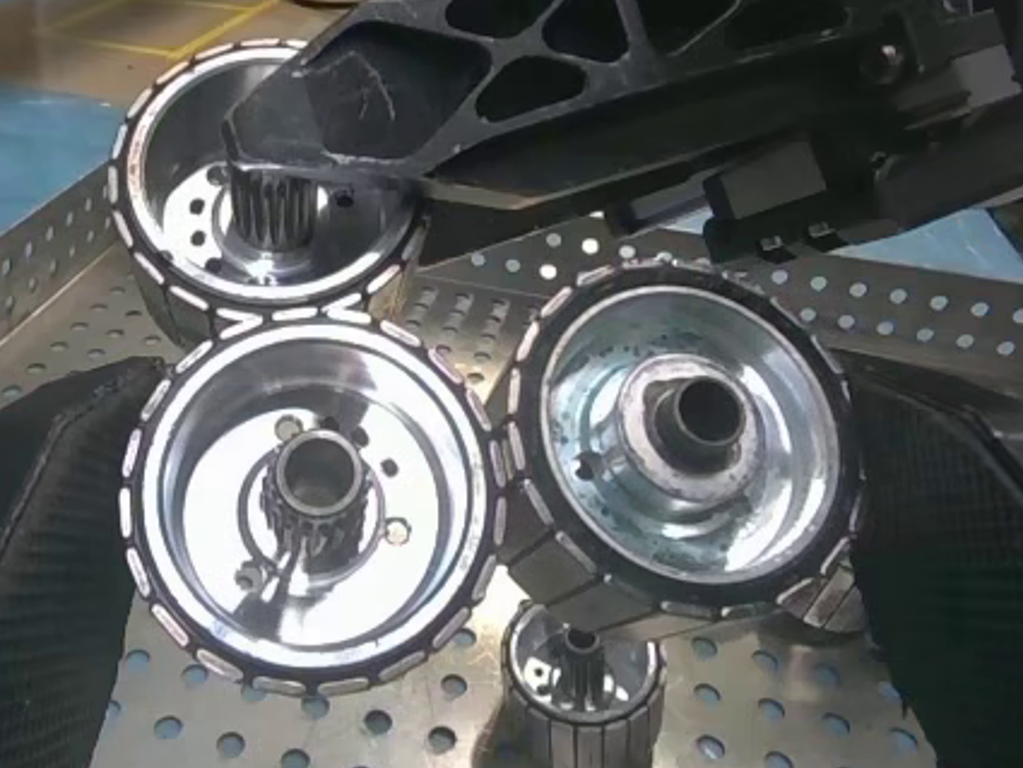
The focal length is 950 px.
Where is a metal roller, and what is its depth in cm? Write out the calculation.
Pixel: (679, 441)
Edges: (683, 266), (683, 629)
Span in pixels = 629 - 266 = 363 px
Actual span ~ 3.4 cm
Distance = focal length * actual span / span in pixels = 950 * 3.4 / 363 = 8.9 cm
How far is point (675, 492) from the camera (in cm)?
8.4
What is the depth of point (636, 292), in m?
0.092
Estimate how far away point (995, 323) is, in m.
0.334
